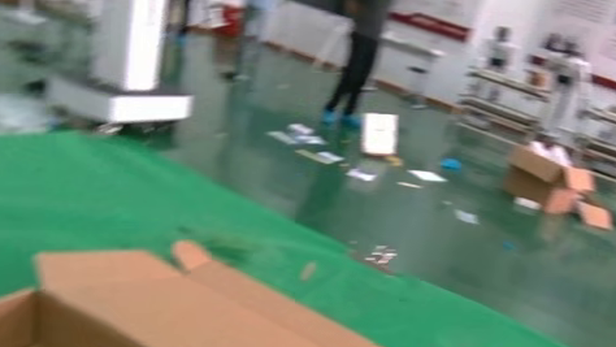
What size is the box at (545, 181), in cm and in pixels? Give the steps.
Real size ≈ 57.5 cm
Endpoints: (510, 166), (579, 196)
Size in pixels = sqrt((579 - 510)^2 + (196 - 166)^2) = 75 px
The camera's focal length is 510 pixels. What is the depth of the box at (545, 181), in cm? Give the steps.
Distance = focal length * real size / size in pixels = 510 * 57.5 / 75 = 391.0 cm
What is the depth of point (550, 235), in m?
3.700
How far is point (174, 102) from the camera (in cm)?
297.5
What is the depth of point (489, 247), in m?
3.133
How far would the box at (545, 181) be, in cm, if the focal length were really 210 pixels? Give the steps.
Distance = focal length * real size / size in pixels = 210 * 57.5 / 75 = 161.0 cm
